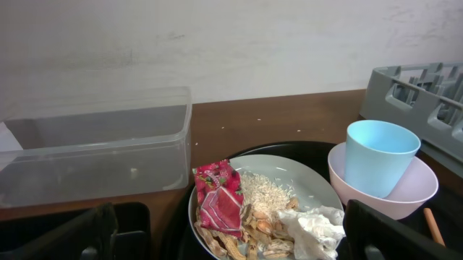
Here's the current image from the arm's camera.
Which half of the picture would contain the part of the white plate at column 314, row 191, right or left, after a flip that keeps the left and right edges where they are?
Right
Does the white plate at column 314, row 191 appear somewhere other than left of the photo's centre?
Yes
